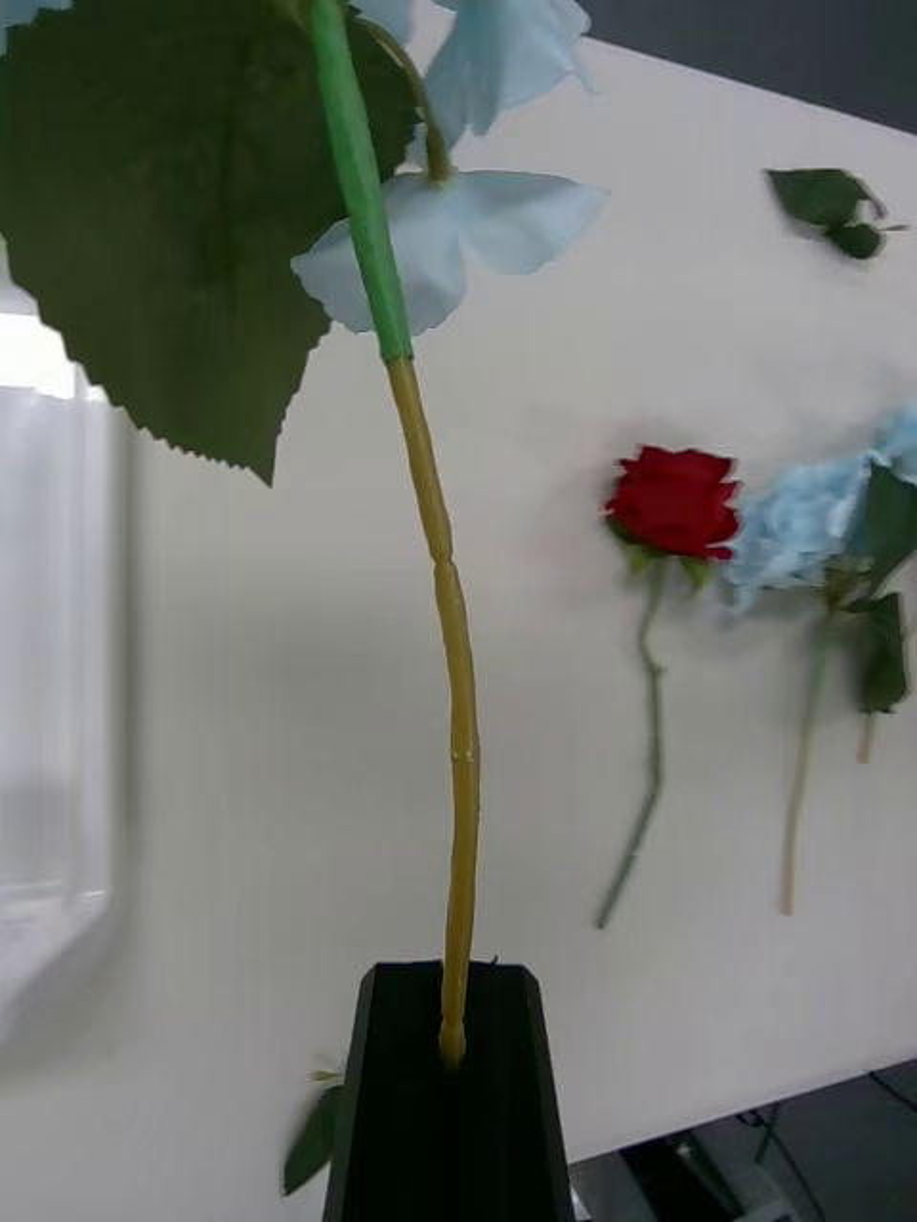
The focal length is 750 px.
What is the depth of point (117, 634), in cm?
38.0
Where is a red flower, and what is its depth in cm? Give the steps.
Location: (682, 503)
Opposite edges: (617, 486), (734, 513)
Size in pixels = sqrt((734 - 617)^2 + (513 - 486)^2) = 120 px
True size ≈ 7.4 cm
Distance from the camera = focal length * true size / size in pixels = 750 * 7.4 / 120 = 46.2 cm
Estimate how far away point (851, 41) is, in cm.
165.4
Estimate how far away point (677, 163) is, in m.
0.528
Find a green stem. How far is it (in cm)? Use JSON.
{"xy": [658, 579], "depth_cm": 49.6}
